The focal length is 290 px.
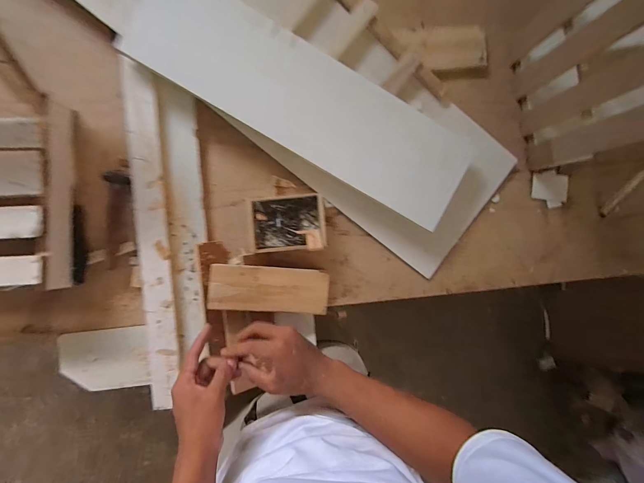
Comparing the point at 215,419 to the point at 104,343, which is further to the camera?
the point at 104,343

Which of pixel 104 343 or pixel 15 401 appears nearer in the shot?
pixel 104 343

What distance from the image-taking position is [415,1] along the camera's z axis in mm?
618

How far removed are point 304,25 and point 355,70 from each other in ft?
0.413

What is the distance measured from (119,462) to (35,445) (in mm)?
365

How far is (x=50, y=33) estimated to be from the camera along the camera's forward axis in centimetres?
53.3

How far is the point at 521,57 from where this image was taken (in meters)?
0.614

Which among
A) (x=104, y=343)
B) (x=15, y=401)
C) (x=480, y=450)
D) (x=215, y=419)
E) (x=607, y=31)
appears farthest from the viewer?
(x=15, y=401)

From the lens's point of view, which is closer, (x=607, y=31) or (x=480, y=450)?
(x=480, y=450)

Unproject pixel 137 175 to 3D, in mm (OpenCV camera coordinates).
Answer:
(-335, -119, 535)

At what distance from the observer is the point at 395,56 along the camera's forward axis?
579 mm

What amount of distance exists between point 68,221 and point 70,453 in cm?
139.0

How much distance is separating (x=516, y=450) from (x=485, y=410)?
1.441 m

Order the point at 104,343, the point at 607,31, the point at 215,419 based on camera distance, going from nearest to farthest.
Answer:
the point at 215,419 < the point at 607,31 < the point at 104,343

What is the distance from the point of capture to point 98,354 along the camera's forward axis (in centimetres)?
57.9

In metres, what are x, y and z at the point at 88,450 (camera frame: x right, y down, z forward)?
(-1.028, 0.921, 1.300)

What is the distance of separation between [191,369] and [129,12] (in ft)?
1.977

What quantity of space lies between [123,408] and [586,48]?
73.65 inches

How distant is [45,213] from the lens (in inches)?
19.32

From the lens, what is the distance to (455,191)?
0.579 m

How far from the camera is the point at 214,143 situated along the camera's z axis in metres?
0.580

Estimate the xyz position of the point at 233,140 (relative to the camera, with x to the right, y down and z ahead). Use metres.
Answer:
(-0.177, -0.201, 0.587)

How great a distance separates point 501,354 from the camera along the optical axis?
4.535 feet
